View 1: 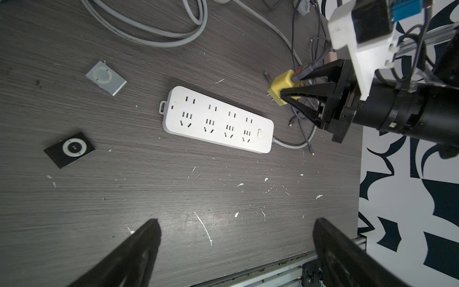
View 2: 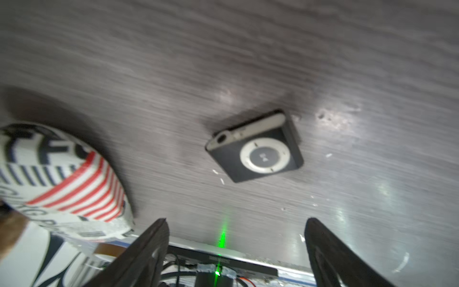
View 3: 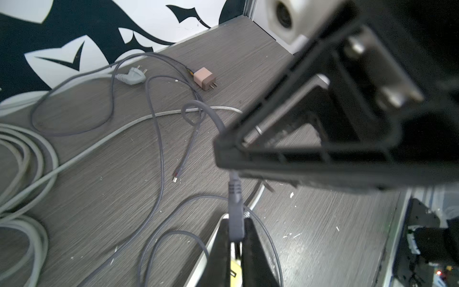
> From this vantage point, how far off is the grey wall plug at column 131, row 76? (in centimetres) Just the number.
37.2
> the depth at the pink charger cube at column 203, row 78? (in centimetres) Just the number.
41.4
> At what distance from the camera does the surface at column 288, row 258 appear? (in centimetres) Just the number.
30.1
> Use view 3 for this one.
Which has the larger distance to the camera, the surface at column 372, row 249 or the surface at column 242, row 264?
surface at column 372, row 249
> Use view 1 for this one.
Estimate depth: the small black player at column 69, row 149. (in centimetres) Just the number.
20.6
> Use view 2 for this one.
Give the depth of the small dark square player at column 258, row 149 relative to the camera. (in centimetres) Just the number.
7.0
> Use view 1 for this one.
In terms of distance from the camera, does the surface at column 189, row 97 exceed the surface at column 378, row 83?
Yes.
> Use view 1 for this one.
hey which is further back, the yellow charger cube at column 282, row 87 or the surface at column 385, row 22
yellow charger cube at column 282, row 87
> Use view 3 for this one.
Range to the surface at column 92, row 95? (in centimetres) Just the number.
35.6
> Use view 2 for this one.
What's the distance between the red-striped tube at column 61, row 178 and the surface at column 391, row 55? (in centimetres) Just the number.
15.5
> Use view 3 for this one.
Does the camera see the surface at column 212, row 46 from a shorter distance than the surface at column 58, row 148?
No.
